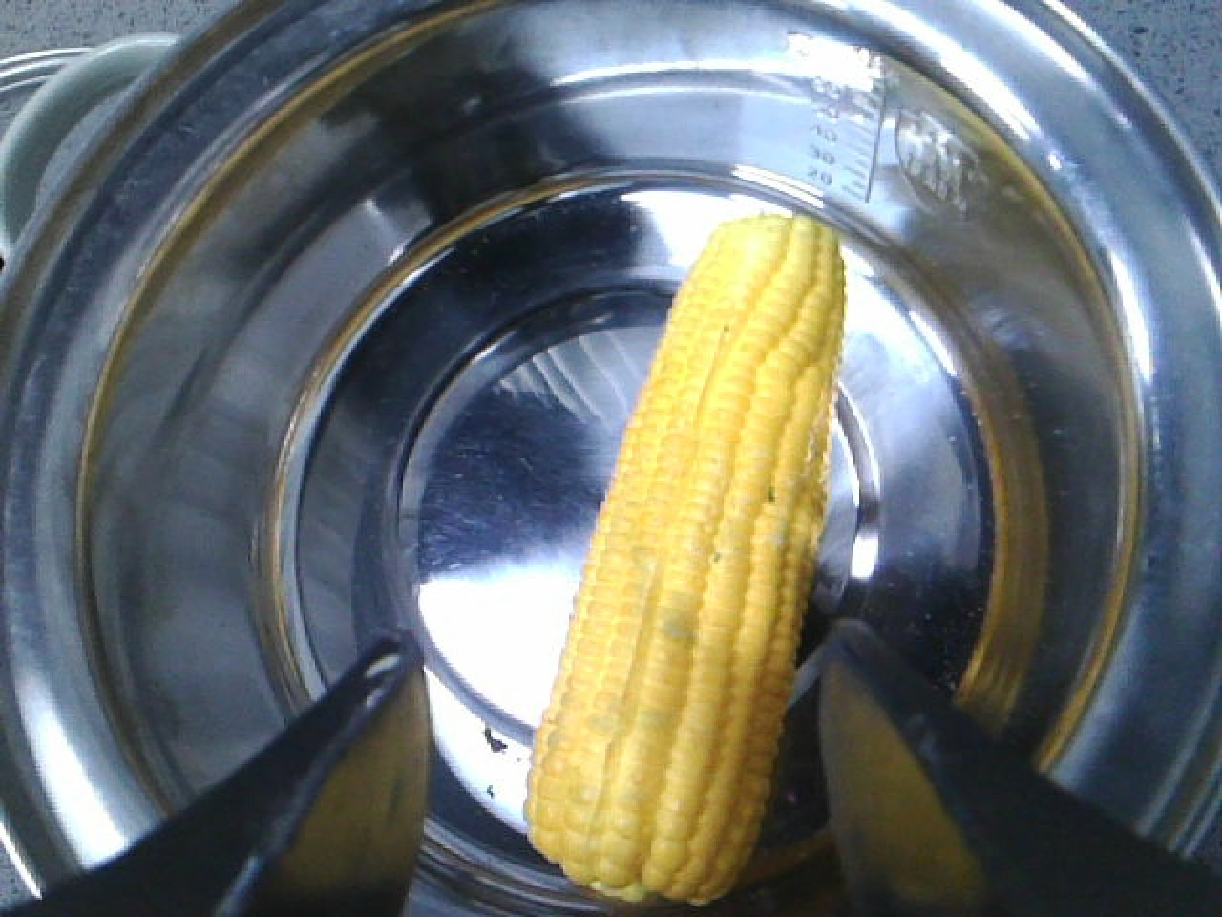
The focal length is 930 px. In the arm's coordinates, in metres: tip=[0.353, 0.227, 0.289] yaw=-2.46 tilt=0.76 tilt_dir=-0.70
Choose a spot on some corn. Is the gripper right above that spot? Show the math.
Corn: at (659, 734)
Where the gripper would land: (689, 733)
Gap right in the image ≈ -0.006 m
Gap up in the image ≈ -0.001 m
Image right, in the arm's axes = (cos(yaw), sin(yaw)) = (cos(-2.46), sin(-2.46)) = (-0.777, -0.630)
Image up, in the arm's axes = (-sin(yaw), cos(yaw)) = (0.630, -0.777)
Move = gap right · image right + gap up · image up = -0.006 · (-0.777, -0.630) + (-0.001) · (0.630, -0.777) = (0.004, 0.005) m
Goal = tip + move = (0.353, 0.227) + (0.004, 0.005) = (0.357, 0.232) m
Length of the move = √(0.004² + 0.005²) = 0.006 m
Lined up (within 0.02 m)? 0.006 < 0.02, so yes
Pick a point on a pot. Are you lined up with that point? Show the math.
Pot: at (333, 316)
Where the gripper would land: (689, 733)
Gap right in the image ≈ -0.091 m
Gap up in the image ≈ 0.112 m
Image right, in the arm's axes = (cos(yaw), sin(yaw)) = (cos(-2.46), sin(-2.46)) = (-0.777, -0.630)
Image up, in the arm's axes = (-sin(yaw), cos(yaw)) = (0.630, -0.777)
Move = gap right · image right + gap up · image up = -0.091 · (-0.777, -0.630) + 0.112 · (0.630, -0.777) = (0.141, -0.030) m
Goal = tip + move = (0.353, 0.227) + (0.141, -0.030) = (0.494, 0.197) m
Length of the move = √(0.141² + (-0.030)²) = 0.144 m
Lined up (within 0.02 m)? 0.144 ≥ 0.02, so no
